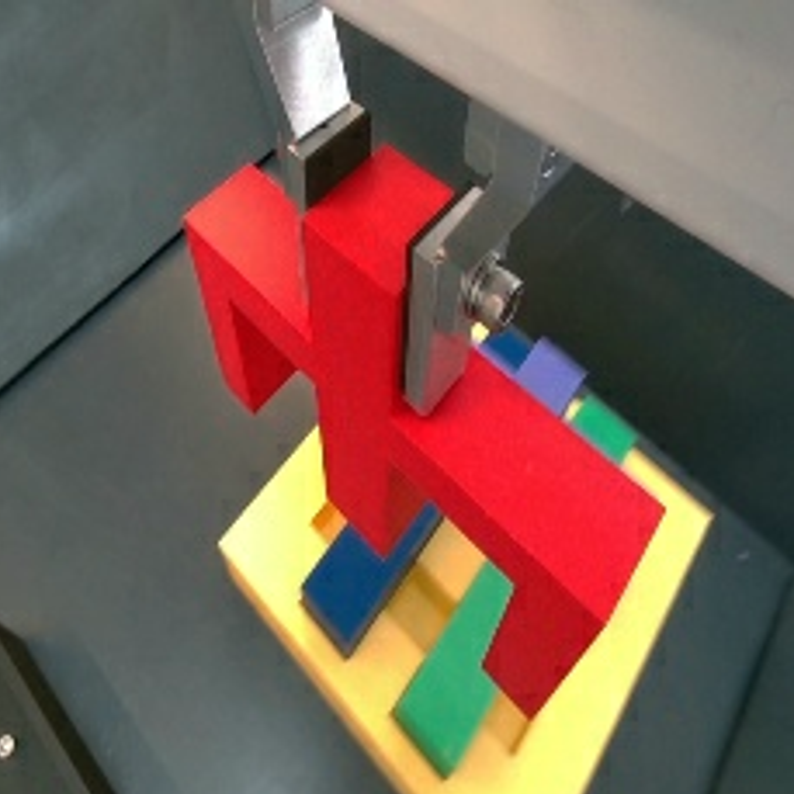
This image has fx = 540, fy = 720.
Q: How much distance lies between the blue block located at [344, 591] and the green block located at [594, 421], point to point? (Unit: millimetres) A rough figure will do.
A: approximately 185 mm
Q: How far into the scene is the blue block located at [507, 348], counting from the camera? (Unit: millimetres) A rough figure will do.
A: approximately 370 mm
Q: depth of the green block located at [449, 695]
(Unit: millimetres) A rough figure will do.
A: approximately 287 mm
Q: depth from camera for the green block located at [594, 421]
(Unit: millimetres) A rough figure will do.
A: approximately 353 mm
